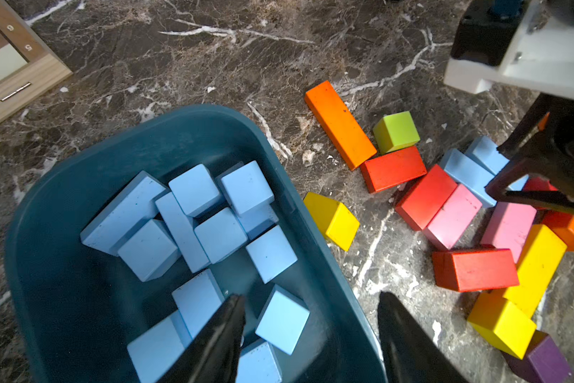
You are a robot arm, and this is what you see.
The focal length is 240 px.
How far does the hand need to go straight ahead to be even with the dark teal tray seen at 200,112? Give it in m. Tell me briefly. Answer: Around 0.110 m forward.
The dark teal tray seen at 200,112 is to the right of the end effector, true? Write 1 for yes and 0 for no. Answer: 0
Along the hand's up/down axis, how far is the dark teal tray seen at 200,112 from the gripper's pointing line? Give it in m. Tell me briefly. Answer: Should be 0.043 m up.
